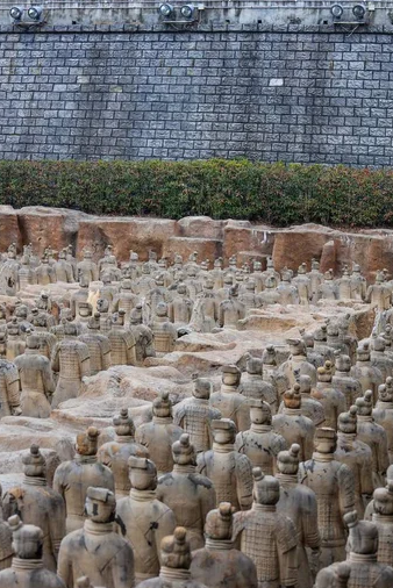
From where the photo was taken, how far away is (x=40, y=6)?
86.9 feet

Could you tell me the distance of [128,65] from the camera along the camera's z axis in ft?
84.0

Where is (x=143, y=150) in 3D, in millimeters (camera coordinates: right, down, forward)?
(-942, -2557, 24901)

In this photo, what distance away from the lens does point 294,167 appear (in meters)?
21.5

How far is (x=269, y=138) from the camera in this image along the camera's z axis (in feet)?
79.2

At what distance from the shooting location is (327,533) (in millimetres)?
7262

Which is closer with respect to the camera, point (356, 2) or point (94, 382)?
point (94, 382)

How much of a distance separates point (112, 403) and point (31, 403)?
127 centimetres

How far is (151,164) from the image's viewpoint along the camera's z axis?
22246 mm

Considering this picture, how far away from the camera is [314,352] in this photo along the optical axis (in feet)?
34.6

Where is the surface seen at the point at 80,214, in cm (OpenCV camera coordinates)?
(-178, -122, 2150)

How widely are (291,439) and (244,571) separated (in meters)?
2.38

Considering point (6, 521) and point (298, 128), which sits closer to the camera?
point (6, 521)

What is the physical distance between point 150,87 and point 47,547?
63.7ft

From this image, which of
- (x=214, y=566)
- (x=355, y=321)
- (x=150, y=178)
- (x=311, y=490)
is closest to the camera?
(x=214, y=566)

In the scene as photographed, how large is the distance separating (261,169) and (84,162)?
3.44m

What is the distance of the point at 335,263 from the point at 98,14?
30.5ft

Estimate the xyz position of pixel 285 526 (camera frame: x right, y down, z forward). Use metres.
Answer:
(0.40, 1.04, 6.24)

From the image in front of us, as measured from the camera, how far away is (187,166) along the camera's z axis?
2192cm

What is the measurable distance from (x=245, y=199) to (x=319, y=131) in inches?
120

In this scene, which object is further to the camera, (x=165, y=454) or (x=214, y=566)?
(x=165, y=454)

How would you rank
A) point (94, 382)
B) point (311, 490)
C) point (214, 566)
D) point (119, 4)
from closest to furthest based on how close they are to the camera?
point (214, 566) → point (311, 490) → point (94, 382) → point (119, 4)

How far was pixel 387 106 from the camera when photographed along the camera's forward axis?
23444 millimetres
